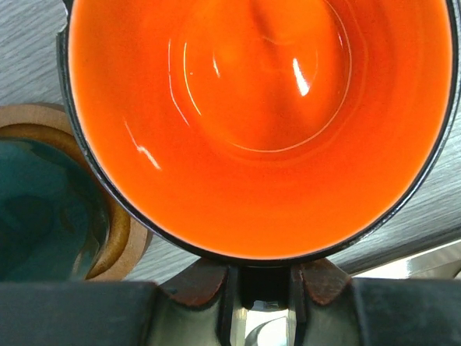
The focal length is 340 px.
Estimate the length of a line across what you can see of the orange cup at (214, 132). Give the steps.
Actual size ~ 9.2 cm
Edge pixels: (75, 132), (446, 132)
Size in the image = 446 - 75 = 371 px
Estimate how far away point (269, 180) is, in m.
0.130
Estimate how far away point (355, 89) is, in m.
0.135
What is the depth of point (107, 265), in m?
0.188
